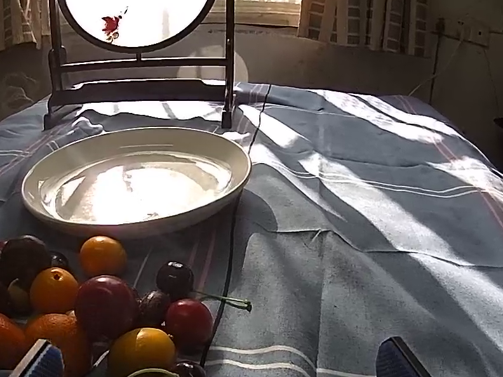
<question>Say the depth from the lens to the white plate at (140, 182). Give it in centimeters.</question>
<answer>44</answer>
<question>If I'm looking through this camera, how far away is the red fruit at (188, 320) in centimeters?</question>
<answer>24</answer>
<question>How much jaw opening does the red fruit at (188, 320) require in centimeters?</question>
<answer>3</answer>
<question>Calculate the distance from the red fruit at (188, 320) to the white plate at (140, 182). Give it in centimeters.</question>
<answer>25</answer>
